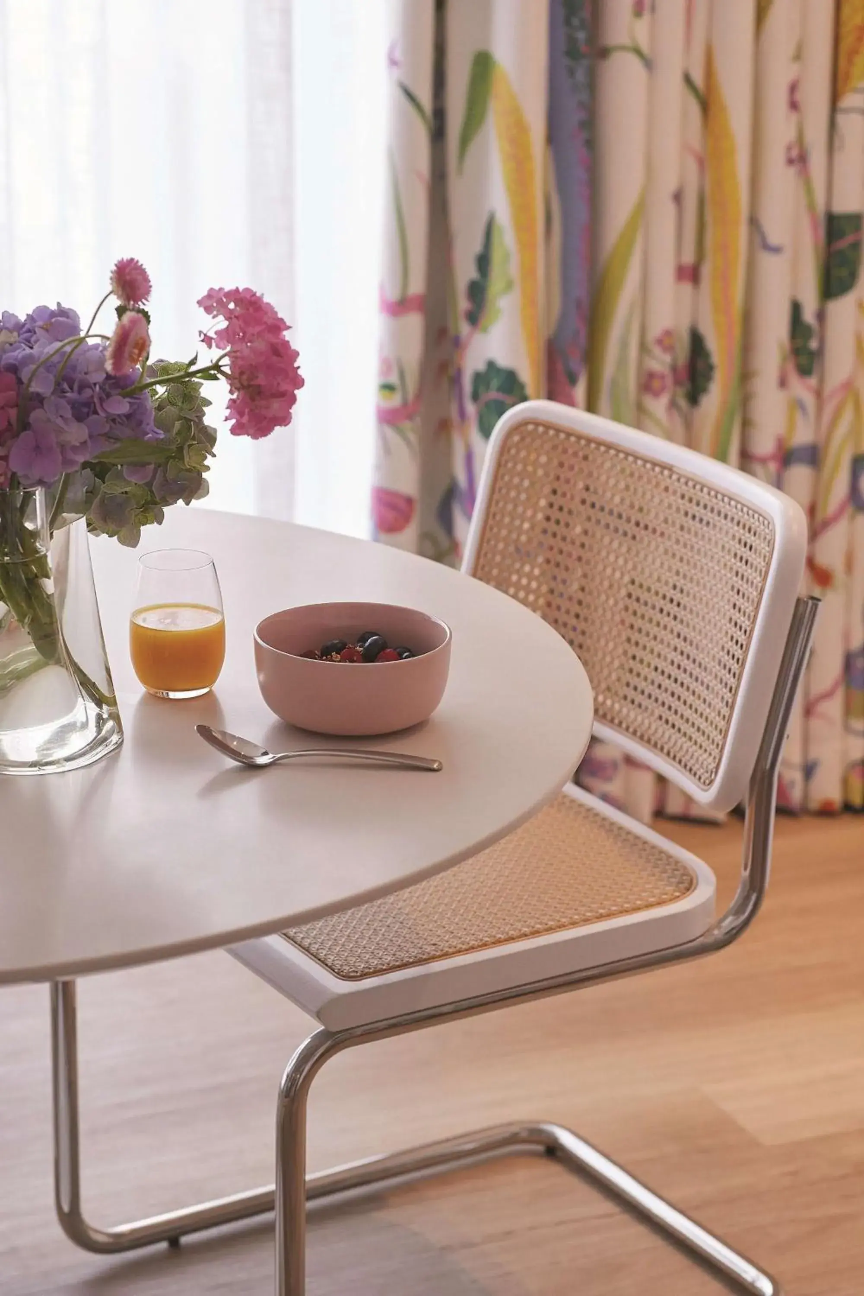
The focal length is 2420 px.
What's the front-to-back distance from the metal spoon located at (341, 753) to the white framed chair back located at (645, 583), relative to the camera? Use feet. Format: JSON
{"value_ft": 1.9}
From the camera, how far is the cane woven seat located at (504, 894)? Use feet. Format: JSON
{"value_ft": 7.3}
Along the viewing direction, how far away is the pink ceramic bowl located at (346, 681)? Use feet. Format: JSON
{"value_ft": 6.0}
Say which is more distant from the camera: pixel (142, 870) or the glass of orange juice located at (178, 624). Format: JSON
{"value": "glass of orange juice located at (178, 624)"}
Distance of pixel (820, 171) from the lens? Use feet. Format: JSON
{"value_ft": 11.3}
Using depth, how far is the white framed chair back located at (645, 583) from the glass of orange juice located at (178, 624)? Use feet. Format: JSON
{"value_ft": 2.1}
